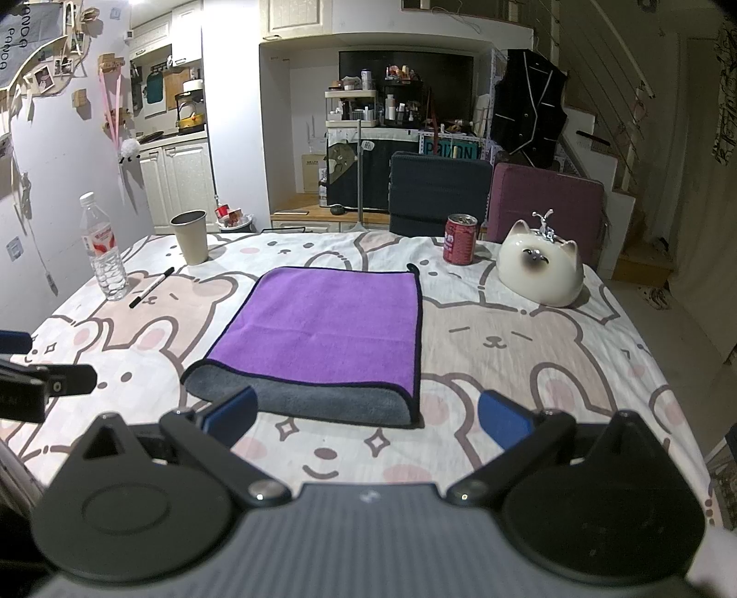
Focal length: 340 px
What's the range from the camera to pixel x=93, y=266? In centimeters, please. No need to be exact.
51
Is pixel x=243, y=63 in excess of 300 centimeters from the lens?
no
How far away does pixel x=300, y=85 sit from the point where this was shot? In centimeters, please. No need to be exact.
217
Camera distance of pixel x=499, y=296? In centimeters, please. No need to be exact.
58
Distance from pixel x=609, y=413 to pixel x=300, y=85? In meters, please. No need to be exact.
2.75
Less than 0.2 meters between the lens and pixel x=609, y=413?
no
